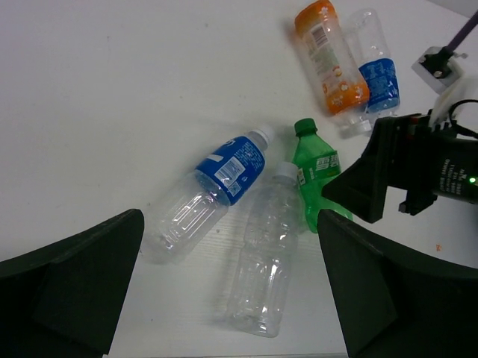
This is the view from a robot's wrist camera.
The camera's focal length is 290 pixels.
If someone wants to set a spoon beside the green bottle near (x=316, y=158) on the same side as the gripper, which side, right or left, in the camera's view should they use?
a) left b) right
a)
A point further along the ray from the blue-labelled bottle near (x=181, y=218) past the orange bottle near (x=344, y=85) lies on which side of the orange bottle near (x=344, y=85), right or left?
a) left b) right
b)
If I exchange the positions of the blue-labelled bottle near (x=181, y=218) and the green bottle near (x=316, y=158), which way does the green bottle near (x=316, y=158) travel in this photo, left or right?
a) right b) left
b)
